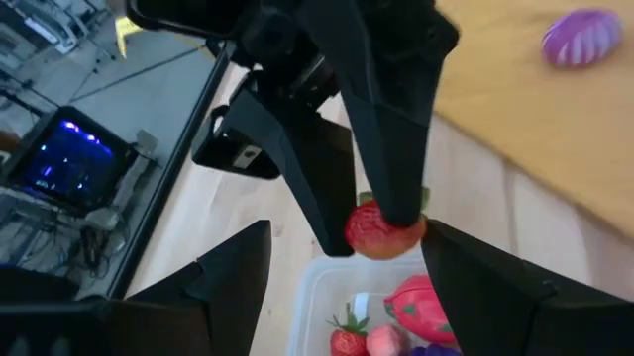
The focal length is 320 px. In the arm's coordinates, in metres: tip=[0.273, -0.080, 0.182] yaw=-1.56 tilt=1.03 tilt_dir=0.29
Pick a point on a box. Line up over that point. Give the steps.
Box: at (397, 316)
Going straight down, the gripper lands at: (349, 236)
Error right in the image ≈ -0.022 m, ignoring height (the point only appears right of the landing spot because of the viewpoint)
Error up in the image ≈ 0.006 m, ignoring height (the point only appears below the landing spot because of the viewpoint)
Image right, in the arm's axes = (cos(yaw), sin(yaw)) = (cos(-1.56), sin(-1.56)) = (0.011, -1.000)
Image up, in the arm's axes = (-sin(yaw), cos(yaw)) = (1.000, 0.011)
Move = error right * image right + error up * image up = -0.022 * (0.011, -1.000) + 0.006 * (1.000, 0.011) = (0.006, 0.022) m
New position = tip + move = (0.273, -0.080) + (0.006, 0.022) = (0.279, -0.058) m
Length of the move = sqrt(0.006^2 + 0.022^2) = 0.023 m
Lined up already (within 0.02 m)? 0.023 >= 0.02, so no
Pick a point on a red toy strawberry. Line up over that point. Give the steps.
Red toy strawberry: at (384, 229)
Going straight down, the gripper lands at: (349, 236)
Error right in the image ≈ 0.015 m
Error up in the image ≈ -0.006 m, ignoring height (the point only appears above the landing spot because of the viewpoint)
Image right, in the arm's axes = (cos(yaw), sin(yaw)) = (cos(-1.56), sin(-1.56)) = (0.011, -1.000)
Image up, in the arm's axes = (-sin(yaw), cos(yaw)) = (1.000, 0.011)
Move = error right * image right + error up * image up = 0.015 * (0.011, -1.000) + (-0.006) * (1.000, 0.011) = (-0.006, -0.015) m
New position = tip + move = (0.273, -0.080) + (-0.006, -0.015) = (0.267, -0.095) m
Length of the move = sqrt((-0.006)^2 + (-0.015)^2) = 0.016 m
Lined up already (within 0.02 m)? 0.016 < 0.02, so yes
